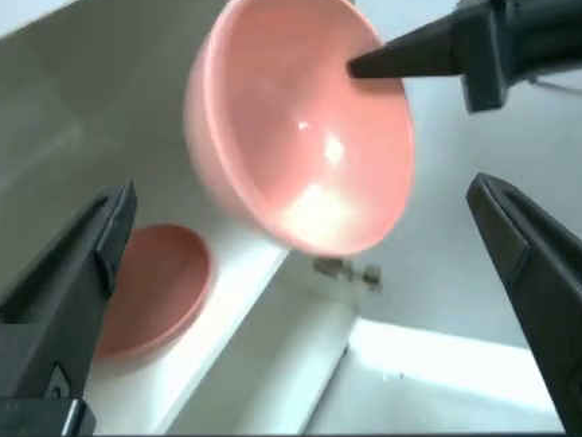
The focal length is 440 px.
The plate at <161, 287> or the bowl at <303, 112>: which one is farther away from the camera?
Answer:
plate
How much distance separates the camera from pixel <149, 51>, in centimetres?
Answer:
56.1
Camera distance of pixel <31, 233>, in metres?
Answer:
0.575
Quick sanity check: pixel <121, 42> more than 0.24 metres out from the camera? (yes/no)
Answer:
yes
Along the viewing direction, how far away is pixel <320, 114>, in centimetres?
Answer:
31.6
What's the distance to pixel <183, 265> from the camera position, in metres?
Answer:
0.453
